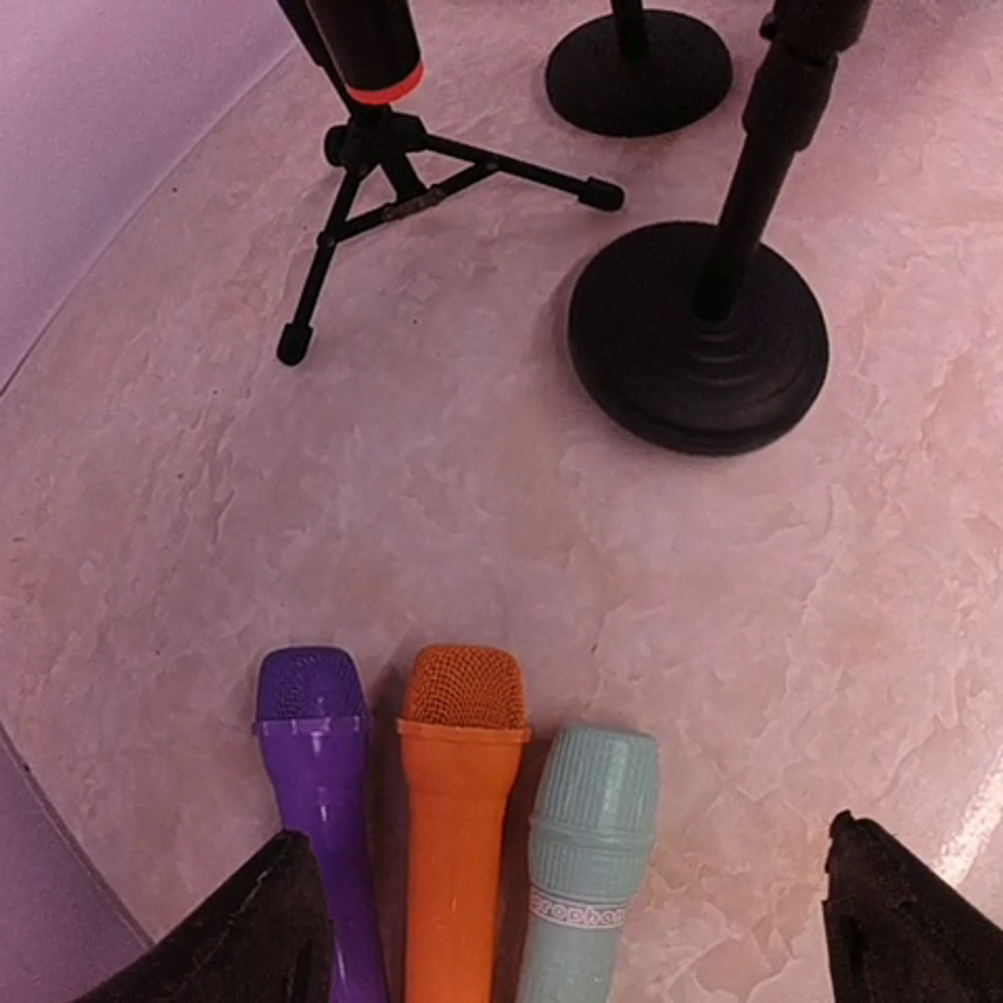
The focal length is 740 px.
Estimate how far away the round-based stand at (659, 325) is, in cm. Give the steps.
Real size ≈ 11.3 cm
Endpoints: (573, 292), (819, 387)
Size in pixels = √((819 − 573)² + (387 − 292)²) = 264 px
Depth = focal length × real size ÷ size in pixels = 740 × 11.3 ÷ 264 = 31.7 cm
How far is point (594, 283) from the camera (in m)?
0.313
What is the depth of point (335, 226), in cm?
33.4
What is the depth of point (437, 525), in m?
0.321
